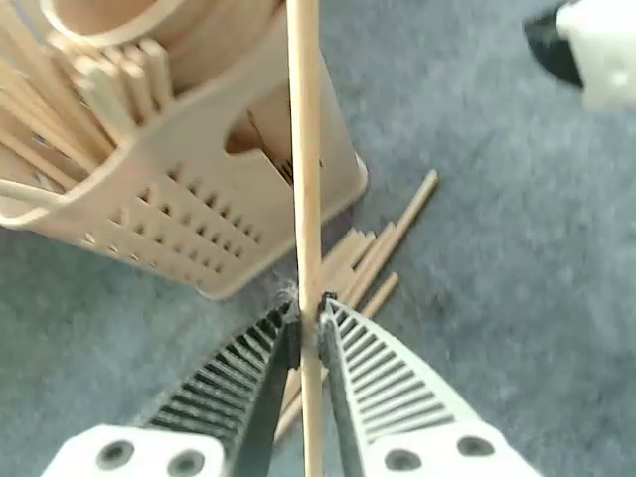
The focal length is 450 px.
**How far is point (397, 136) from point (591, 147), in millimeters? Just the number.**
118

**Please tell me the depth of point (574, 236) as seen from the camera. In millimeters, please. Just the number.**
261

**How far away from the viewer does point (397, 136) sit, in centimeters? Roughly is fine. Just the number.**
31

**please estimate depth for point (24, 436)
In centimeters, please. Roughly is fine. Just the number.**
32

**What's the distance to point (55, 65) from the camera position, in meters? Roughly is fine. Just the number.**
0.20

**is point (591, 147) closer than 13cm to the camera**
no

